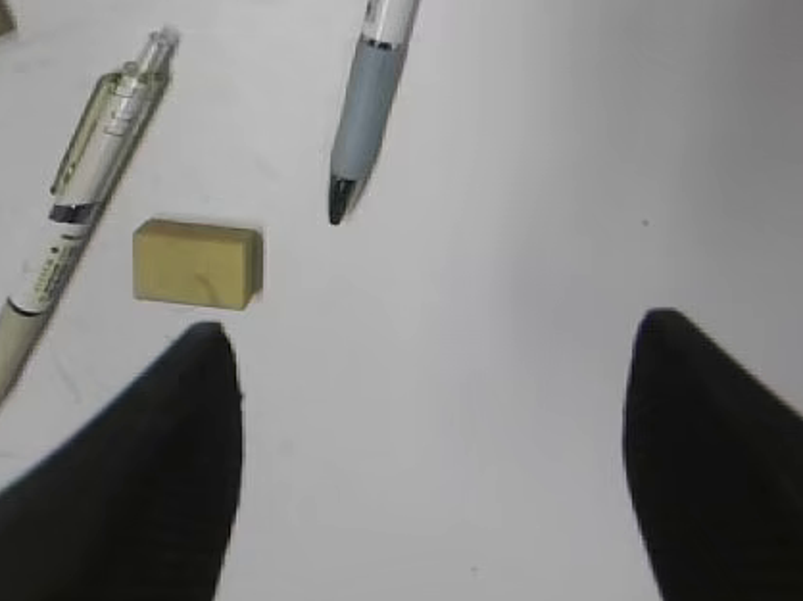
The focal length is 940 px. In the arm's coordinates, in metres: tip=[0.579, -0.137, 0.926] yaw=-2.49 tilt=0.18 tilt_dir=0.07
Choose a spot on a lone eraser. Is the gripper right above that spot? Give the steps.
Lone eraser: at (198, 260)
Going straight down, the gripper lands at: (502, 114)
Error right in the image ≈ -0.083 m
Error up in the image ≈ -0.041 m
Image right, in the arm's axes = (cos(yaw), sin(yaw)) = (cos(-2.49), sin(-2.49)) = (-0.795, -0.606)
Image up, in the arm's axes = (-sin(yaw), cos(yaw)) = (0.606, -0.795)
Move = error right × image right + error up × image up = -0.083 × (-0.795, -0.606) + (-0.041) × (0.606, -0.795) = (0.041, 0.083) m
Target = tip + move = (0.579, -0.137) + (0.041, 0.083) = (0.620, -0.054) m
Length of the move = √(0.041² + 0.083²) = 0.093 m
Lined up (within 0.02 m)? 0.093 ≥ 0.02, so no
